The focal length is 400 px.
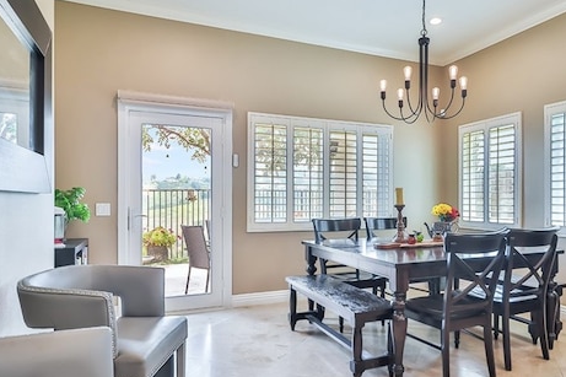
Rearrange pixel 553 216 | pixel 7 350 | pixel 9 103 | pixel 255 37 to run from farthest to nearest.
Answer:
pixel 255 37
pixel 553 216
pixel 9 103
pixel 7 350

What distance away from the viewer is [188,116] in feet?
14.6

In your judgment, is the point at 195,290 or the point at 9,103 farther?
the point at 195,290

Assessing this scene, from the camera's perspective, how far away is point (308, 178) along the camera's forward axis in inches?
191

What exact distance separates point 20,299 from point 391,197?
4.32 metres

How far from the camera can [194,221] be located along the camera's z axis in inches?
175

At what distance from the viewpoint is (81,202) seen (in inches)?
162

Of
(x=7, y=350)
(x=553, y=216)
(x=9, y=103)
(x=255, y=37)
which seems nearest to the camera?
(x=7, y=350)

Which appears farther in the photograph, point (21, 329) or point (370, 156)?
point (370, 156)

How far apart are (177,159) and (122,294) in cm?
228

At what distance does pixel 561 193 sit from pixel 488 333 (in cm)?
213

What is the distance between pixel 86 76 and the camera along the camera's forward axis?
4189 mm

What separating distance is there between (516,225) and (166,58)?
13.9 ft

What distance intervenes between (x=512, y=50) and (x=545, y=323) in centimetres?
315

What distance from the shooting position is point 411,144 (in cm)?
540

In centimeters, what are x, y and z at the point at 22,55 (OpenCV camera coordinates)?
(-129, -66, 222)

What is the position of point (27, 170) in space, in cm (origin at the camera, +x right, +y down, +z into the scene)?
(-123, -8, 213)

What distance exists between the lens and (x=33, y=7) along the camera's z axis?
2352 millimetres

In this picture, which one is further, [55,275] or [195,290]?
[195,290]

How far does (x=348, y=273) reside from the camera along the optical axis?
14.5ft

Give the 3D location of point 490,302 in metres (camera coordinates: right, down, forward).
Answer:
(1.39, 0.76, 2.52)

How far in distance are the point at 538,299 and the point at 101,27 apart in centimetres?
461

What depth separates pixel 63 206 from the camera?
11.1 feet
